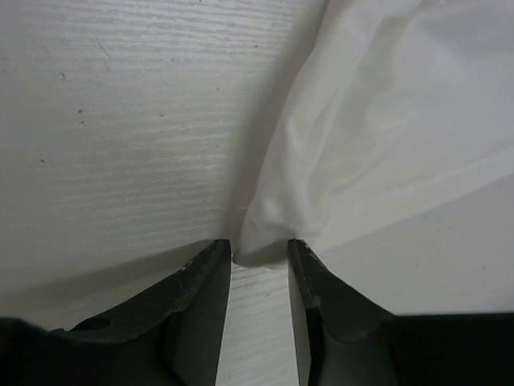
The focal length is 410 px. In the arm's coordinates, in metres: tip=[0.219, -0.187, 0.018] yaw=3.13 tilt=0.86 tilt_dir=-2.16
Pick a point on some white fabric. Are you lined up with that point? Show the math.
White fabric: pixel (457, 71)
Where the gripper would land if lowered vertically: (244, 243)
Error right in the image ≈ 0.117 m
Error up in the image ≈ 0.069 m
Image right, in the arm's axes = (cos(yaw), sin(yaw)) = (cos(3.13), sin(3.13)) = (-1.000, 0.012)
Image up, in the arm's axes = (-sin(yaw), cos(yaw)) = (-0.012, -1.000)
Move = error right × image right + error up × image up = 0.117 × (-1.000, 0.012) + 0.069 × (-0.012, -1.000) = (-0.118, -0.068) m
Goal = tip + move = (0.219, -0.187) + (-0.118, -0.068) = (0.101, -0.255) m
Length of the move = √((-0.118)² + (-0.068)²) = 0.136 m
Lined up (within 0.02 m)? 0.136 ≥ 0.02, so no
